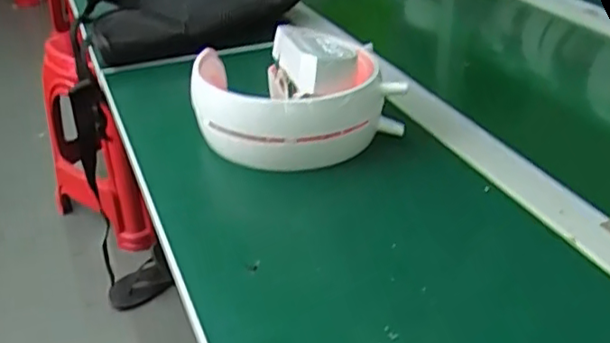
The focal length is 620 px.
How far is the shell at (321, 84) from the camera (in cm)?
55.2
